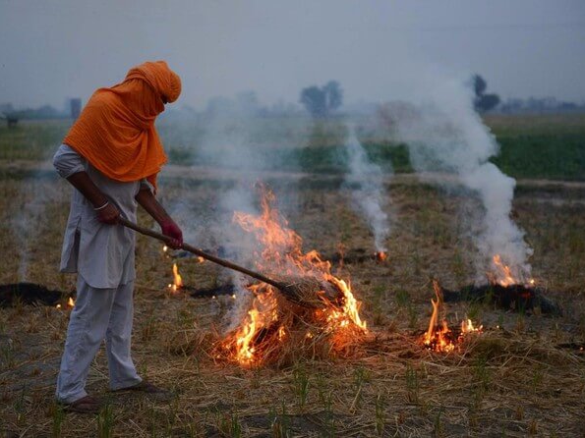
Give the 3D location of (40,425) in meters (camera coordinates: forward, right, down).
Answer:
(4.67, -1.45, 1.19)

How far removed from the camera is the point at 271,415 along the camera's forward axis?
4696 mm

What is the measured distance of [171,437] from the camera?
4.50m

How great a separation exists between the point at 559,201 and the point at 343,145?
33.9 feet

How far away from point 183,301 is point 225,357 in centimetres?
202

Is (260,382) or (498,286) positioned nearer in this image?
(260,382)

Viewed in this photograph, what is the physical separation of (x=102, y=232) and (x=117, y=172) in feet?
1.22

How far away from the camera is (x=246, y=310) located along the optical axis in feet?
21.2

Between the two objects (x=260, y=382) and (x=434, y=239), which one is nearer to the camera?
(x=260, y=382)

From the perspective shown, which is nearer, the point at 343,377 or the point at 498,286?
the point at 343,377

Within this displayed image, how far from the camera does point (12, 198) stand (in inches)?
600

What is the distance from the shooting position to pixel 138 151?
507 centimetres

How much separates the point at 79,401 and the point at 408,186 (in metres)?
13.1

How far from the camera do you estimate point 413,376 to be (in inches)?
211

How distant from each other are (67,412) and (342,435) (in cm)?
164

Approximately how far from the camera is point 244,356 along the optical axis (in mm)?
5888

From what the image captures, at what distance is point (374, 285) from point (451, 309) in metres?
1.20

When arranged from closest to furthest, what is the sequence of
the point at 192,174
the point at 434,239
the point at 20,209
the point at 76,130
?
the point at 76,130 → the point at 434,239 → the point at 20,209 → the point at 192,174

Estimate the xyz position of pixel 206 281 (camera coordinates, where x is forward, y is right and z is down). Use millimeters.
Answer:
(8731, -919, 671)

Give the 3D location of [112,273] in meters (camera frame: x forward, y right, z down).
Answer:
(4.92, -1.09, 0.33)

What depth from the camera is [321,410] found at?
4870mm

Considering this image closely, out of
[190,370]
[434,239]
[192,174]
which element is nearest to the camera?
[190,370]

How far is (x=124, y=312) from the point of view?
5.16m
